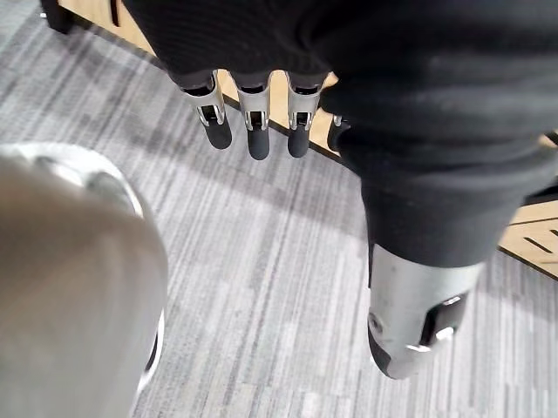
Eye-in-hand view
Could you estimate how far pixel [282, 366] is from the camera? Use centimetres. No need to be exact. 63 cm
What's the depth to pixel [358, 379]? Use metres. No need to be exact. 0.71 m
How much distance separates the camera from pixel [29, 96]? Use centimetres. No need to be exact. 50 cm
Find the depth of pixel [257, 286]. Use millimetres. 636 mm
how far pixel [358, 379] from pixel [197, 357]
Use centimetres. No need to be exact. 44 cm
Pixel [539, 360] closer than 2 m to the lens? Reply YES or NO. YES
